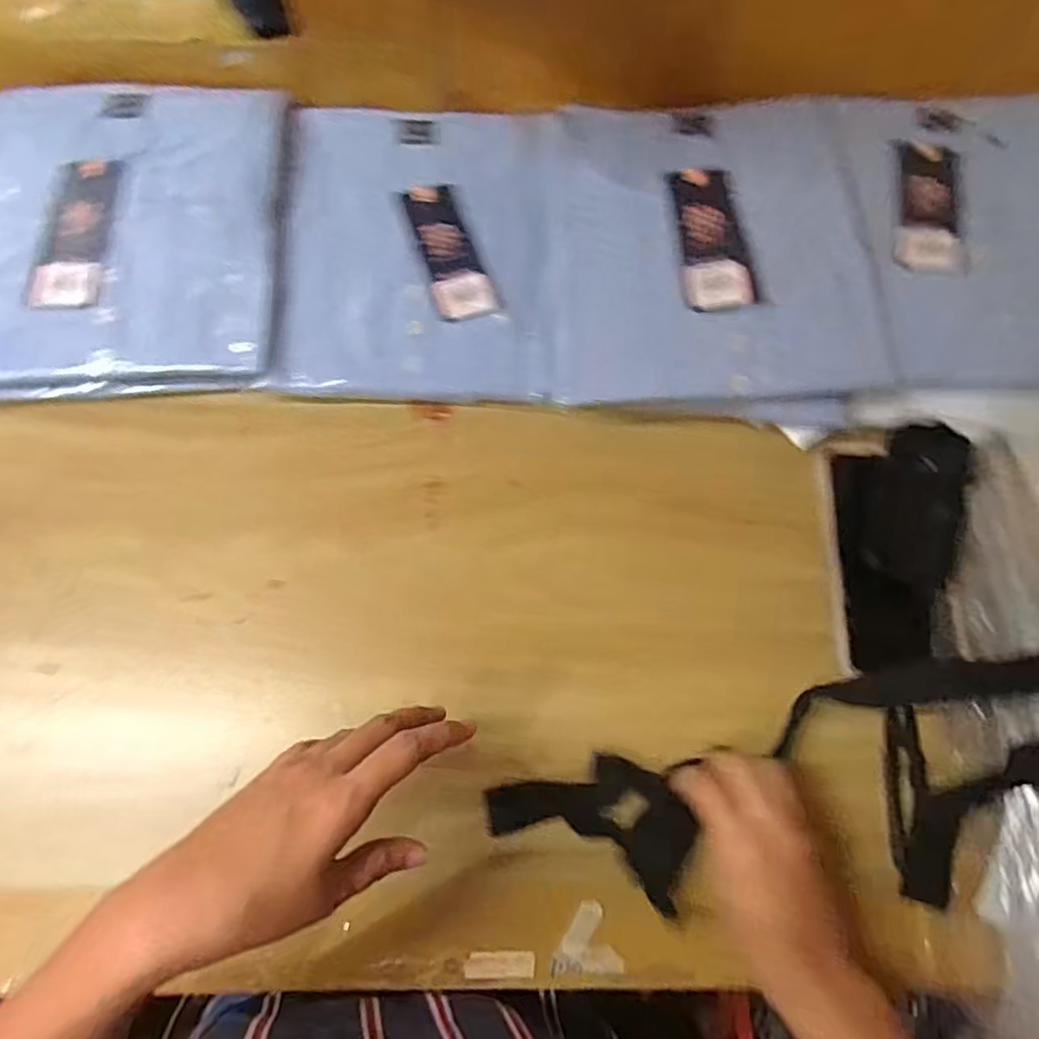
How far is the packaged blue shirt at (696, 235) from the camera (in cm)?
48.1
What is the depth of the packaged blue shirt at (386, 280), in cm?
49.9
